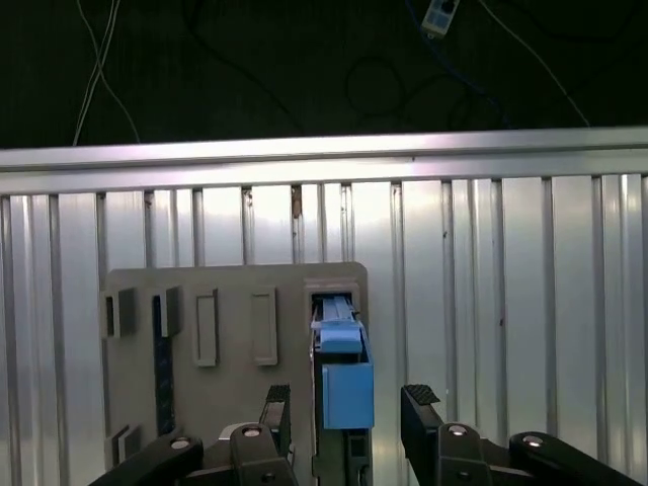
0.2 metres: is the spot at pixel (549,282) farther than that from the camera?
yes

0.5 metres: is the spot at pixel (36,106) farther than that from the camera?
yes

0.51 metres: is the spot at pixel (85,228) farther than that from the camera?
no

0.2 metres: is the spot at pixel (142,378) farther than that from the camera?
yes

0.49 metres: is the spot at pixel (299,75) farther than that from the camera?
yes

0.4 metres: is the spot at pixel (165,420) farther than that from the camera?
no

